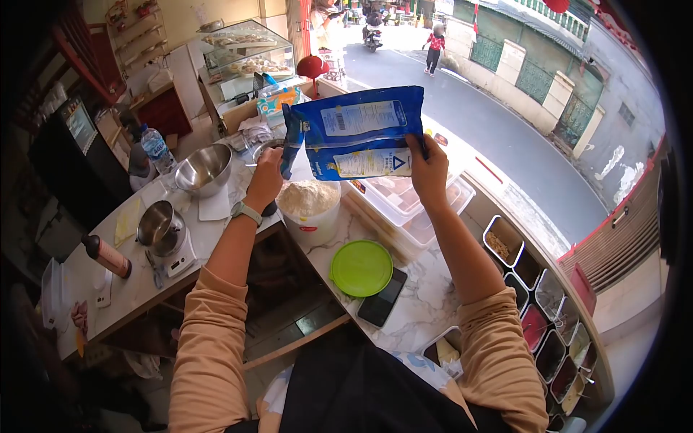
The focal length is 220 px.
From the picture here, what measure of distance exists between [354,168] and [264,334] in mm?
1188

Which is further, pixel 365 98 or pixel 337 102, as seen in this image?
pixel 337 102

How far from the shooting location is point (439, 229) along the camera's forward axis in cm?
31.9

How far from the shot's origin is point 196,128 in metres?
2.306

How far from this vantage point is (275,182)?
408mm

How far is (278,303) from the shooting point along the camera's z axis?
1.206 m

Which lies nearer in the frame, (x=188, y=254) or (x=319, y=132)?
(x=319, y=132)

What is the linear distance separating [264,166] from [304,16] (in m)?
2.665

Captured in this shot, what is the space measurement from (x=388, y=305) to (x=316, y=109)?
47.8 cm

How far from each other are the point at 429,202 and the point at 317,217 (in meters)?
0.262

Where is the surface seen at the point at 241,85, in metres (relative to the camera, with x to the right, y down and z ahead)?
(-0.588, -0.767, 1.106)

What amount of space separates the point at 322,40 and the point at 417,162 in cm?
213.0

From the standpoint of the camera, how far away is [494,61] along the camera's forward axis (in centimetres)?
423.8

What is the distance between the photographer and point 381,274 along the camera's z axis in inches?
21.67

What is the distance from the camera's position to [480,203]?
64.5cm

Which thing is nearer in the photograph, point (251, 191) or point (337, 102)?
point (337, 102)

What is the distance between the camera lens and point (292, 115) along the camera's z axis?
1.330ft

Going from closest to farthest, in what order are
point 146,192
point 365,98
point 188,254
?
point 365,98
point 188,254
point 146,192

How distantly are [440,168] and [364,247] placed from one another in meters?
0.350

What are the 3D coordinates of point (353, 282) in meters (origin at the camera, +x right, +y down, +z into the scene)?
(0.038, 0.183, 0.543)

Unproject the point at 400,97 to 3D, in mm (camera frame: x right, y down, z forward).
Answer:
(91, -167, 286)

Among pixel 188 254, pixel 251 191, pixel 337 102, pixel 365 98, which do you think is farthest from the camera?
pixel 188 254

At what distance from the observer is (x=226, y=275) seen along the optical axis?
28.8 cm
